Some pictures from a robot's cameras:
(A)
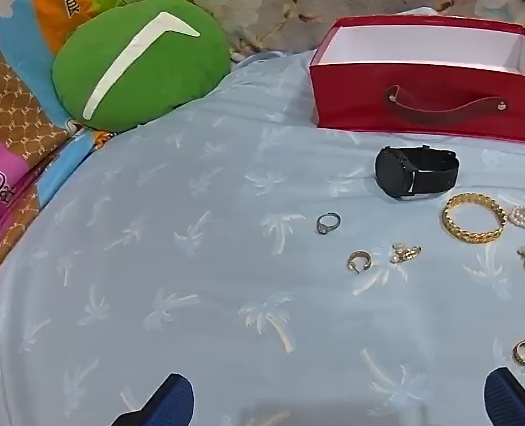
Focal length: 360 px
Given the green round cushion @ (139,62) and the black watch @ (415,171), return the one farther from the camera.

green round cushion

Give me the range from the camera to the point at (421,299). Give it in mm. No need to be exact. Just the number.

225

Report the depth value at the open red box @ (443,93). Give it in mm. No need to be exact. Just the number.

352

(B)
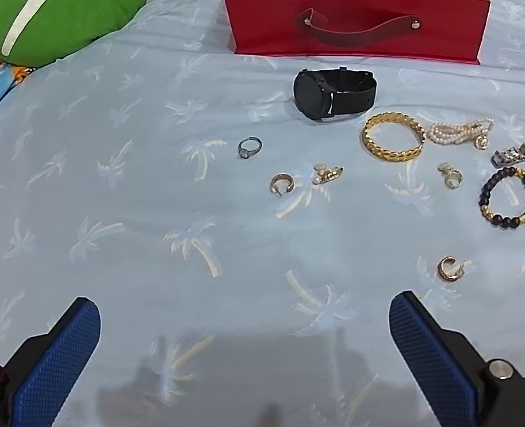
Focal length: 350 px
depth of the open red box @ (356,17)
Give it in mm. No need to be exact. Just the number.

352

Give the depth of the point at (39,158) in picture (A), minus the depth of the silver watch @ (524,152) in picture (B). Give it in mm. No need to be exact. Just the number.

265

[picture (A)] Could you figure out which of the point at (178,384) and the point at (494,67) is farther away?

point at (494,67)

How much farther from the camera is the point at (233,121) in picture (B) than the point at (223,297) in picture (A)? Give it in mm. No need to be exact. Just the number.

62

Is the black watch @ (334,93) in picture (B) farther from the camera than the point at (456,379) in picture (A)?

yes

